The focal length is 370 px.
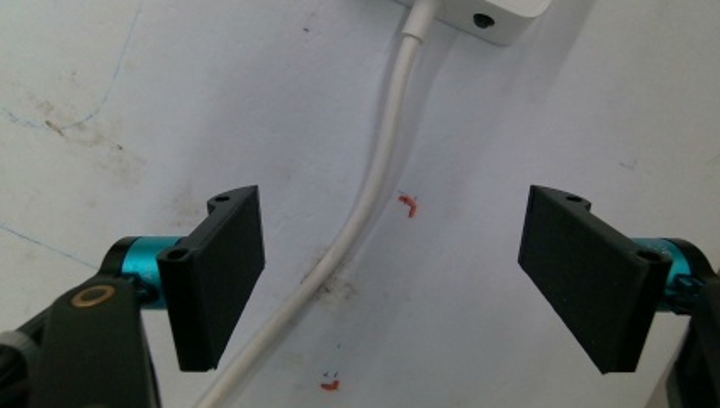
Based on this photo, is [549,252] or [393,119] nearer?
[549,252]

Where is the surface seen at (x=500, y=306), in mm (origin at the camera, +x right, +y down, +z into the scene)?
(67, 49, 173)

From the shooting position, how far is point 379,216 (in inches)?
6.78

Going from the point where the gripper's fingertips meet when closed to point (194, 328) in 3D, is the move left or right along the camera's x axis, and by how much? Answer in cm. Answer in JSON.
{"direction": "left", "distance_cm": 4.3}

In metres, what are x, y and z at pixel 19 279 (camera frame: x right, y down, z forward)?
(-0.168, 0.038, 0.181)

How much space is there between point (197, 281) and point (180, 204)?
12.0cm

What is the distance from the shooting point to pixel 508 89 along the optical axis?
0.544 feet

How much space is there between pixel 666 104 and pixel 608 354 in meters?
0.15

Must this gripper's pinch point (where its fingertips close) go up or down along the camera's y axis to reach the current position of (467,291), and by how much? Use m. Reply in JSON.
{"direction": "down", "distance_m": 0.035}

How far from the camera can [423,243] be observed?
0.17 meters

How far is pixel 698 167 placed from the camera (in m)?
0.17

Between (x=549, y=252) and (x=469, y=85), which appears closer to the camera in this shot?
(x=549, y=252)

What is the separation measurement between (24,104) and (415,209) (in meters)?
0.19

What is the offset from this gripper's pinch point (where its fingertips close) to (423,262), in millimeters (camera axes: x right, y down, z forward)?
(20, 21, 60)

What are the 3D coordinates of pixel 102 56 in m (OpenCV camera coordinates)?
(-0.121, -0.069, 0.172)

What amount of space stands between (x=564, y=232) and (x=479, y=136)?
0.09 m

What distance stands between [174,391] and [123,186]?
10.5 centimetres

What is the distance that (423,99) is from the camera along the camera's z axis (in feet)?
0.55

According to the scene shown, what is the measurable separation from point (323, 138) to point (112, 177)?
0.10m

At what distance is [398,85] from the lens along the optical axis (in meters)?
0.16

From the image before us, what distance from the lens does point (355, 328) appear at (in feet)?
0.58

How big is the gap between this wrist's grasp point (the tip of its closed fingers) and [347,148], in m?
0.07

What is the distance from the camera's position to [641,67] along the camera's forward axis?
16.3 cm

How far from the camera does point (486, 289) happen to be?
0.566ft

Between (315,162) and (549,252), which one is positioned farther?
(315,162)
